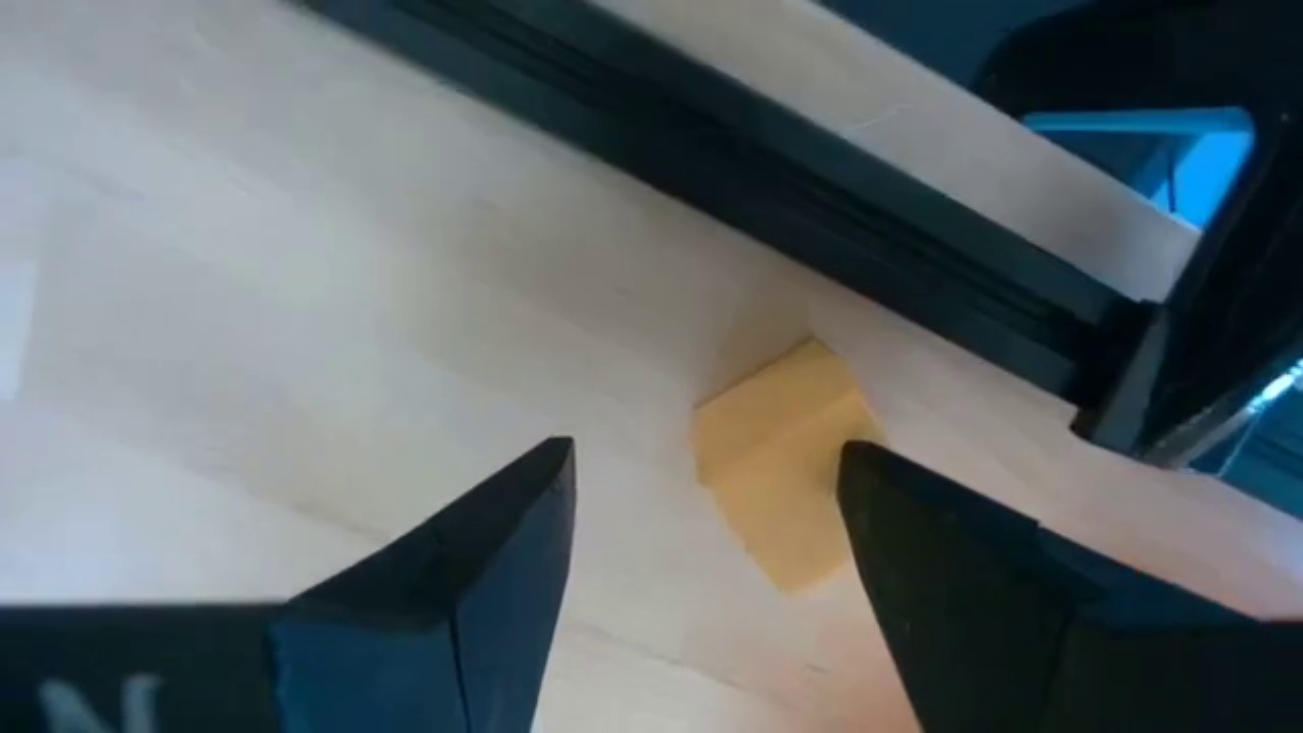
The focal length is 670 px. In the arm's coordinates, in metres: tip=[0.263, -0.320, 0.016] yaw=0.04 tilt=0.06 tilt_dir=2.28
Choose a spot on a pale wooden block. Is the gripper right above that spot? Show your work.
Pale wooden block: pixel (784, 485)
Where the gripper would land: (716, 478)
Error right in the image ≈ 0.011 m
Error up in the image ≈ 0.000 m
Image right, in the arm's axes = (cos(yaw), sin(yaw)) = (cos(0.04), sin(0.04)) = (0.999, 0.040)
Image up, in the arm's axes = (-sin(yaw), cos(yaw)) = (-0.040, 0.999)
Move = error right · image right + error up · image up = 0.011 · (0.999, 0.040) + 0.000 · (-0.040, 0.999) = (0.011, 0.000) m
Goal = tip + move = (0.263, -0.320) + (0.011, 0.000) = (0.274, -0.320) m
Length of the move = √(0.011² + 0.000²) = 0.011 m
Lined up (within 0.02 m)? 0.011 < 0.02, so yes
